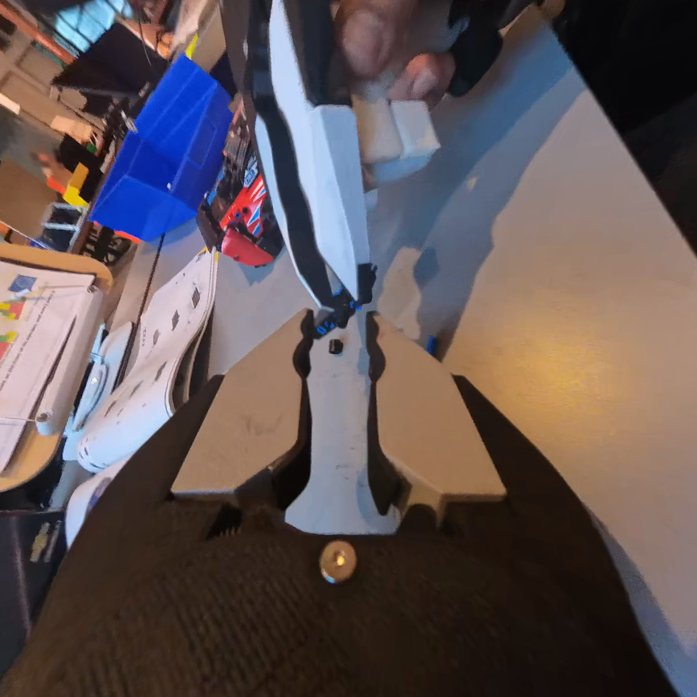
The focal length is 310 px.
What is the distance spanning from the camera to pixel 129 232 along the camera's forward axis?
620mm

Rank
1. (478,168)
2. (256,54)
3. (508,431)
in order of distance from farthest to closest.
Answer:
(478,168) > (256,54) > (508,431)

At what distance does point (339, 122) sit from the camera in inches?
3.91

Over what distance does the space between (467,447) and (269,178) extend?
0.157 metres

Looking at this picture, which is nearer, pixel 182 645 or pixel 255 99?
pixel 182 645

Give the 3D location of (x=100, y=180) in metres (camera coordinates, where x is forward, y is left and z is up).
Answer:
(1.763, 1.434, 0.978)

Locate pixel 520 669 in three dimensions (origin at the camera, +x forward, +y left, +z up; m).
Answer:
(0.041, -0.022, -0.041)

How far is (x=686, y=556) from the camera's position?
9.1 cm

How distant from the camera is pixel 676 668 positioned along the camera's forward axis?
0.283 ft

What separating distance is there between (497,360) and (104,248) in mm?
2583

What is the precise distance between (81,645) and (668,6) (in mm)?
938

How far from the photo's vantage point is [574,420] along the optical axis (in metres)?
0.116

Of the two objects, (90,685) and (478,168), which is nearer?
(90,685)

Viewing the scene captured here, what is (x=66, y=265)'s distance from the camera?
0.471 metres

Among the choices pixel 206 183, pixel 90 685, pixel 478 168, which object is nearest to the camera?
pixel 90 685

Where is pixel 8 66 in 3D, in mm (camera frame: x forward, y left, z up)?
(4253, 4818, 4006)

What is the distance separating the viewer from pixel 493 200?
0.164 m

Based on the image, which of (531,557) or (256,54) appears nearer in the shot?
(531,557)

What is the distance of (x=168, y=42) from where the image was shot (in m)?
0.818

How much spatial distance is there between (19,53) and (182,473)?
7.623 metres

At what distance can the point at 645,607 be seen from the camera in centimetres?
9.3

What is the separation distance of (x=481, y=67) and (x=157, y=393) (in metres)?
0.324

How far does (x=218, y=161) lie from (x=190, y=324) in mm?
297
